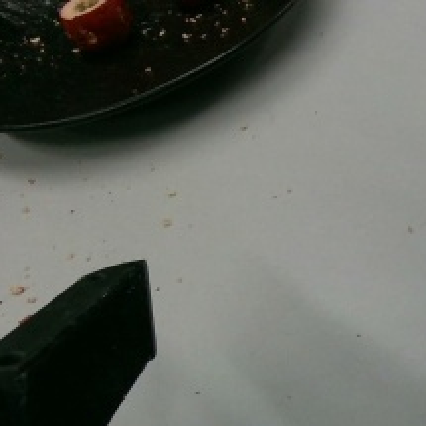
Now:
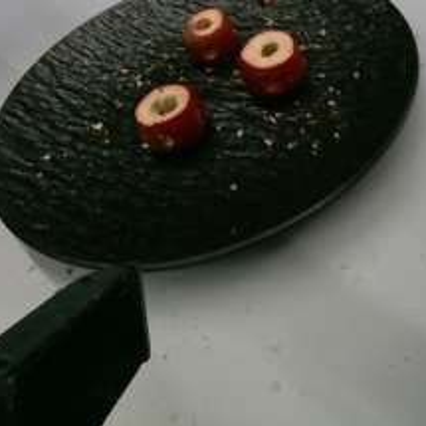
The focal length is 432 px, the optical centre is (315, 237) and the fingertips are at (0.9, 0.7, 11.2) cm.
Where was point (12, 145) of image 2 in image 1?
out of view
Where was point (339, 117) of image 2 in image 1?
[250, 7]
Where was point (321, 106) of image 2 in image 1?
[237, 3]
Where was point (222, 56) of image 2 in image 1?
out of view
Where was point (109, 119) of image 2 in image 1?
[47, 35]
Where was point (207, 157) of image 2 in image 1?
[130, 54]
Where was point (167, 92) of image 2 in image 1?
out of view
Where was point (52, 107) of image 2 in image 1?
out of view
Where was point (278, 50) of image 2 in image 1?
out of view
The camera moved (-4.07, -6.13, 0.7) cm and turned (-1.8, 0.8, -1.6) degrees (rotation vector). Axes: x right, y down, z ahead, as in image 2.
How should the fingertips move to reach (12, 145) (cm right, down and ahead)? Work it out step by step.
Match in image 1: out of view, so can't triangulate
Estimated depth ≈ 20.5 cm
Right of the camera ≈ -14.6 cm
Down from the camera ≈ -4.4 cm
Offset = (right, down, depth) - fingertips = (-14.6, -4.4, 20.5) - (0.9, 0.7, 11.2) = (-15.5, -5.1, 9.3) cm
Would the fingertips close on that exact spot? no
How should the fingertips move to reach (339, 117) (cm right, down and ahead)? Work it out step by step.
Match in image 1: (250, 7)
Lens distortion: small
Corrected for the turn = (250, 7) rotated by (1.8, -0.8, 1.6) degrees = (249, -13)
Disparity in y = -13 - 117 = -130 px
Pixels from centre = -13 - 237 = -250 px
Depth = (focal length * move down - pixels from centre * move ahead) / disparity = (432 * (-6.13) - (-250) * 0.7) / (-130) = (-2648.16 - (-175)) / (-130) = -2473.16 / (-130) = 19.0 cm
Right of the camera = (x - centre x) * depth / focal length = (339 - 315) * 19.0 / 432 = 1.1 cm
Down from the camera = (y - centre y) * depth / focal length = (117 - 237) * 19.0 / 432 = -5.3 cm
Offset = (right, down, depth) - fingertips = (1.1, -5.3, 19.0) - (0.9, 0.7, 11.2) = (0.2, -6.0, 7.8) cm
Would the fingertips close on that exact spot? no
